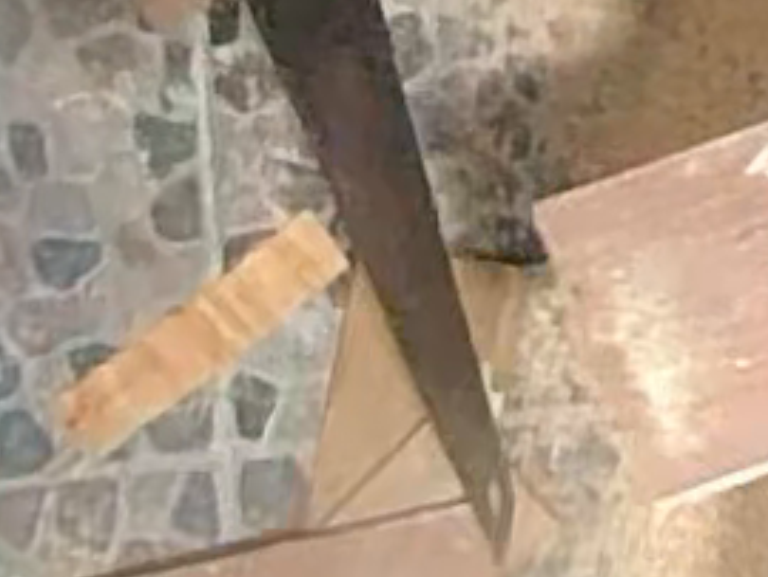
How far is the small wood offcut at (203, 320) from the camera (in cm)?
103.9
